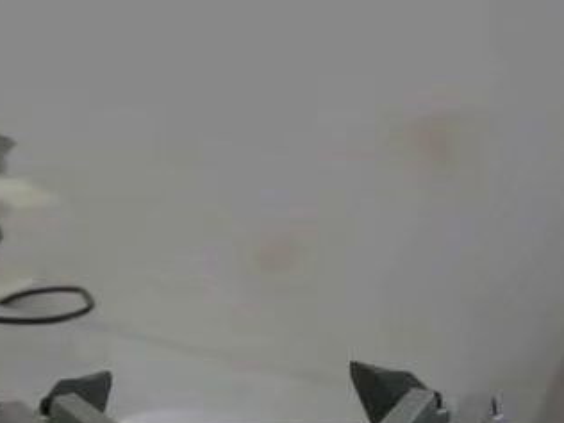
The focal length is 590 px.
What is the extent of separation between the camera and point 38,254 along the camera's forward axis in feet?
2.30

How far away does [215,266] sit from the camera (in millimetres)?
714

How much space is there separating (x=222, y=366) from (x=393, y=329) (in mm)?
216

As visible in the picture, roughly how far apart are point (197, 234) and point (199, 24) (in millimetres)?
247

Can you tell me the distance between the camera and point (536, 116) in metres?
0.72

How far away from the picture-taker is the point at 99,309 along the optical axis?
0.71 metres

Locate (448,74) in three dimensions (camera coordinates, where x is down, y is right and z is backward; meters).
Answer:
(-0.156, 0.188, -0.711)

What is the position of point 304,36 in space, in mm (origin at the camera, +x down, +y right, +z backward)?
(-201, 23, -698)

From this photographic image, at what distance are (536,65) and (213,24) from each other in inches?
14.63

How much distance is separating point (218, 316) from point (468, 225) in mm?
318

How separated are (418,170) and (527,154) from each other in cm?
12.6

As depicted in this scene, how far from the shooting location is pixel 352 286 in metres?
0.73

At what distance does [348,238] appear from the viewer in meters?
0.72

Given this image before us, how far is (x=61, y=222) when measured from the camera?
0.70m

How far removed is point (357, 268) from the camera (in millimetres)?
726

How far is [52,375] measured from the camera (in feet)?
1.78

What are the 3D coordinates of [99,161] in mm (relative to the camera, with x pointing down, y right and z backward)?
(-61, -223, -697)

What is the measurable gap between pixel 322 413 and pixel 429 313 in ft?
0.65
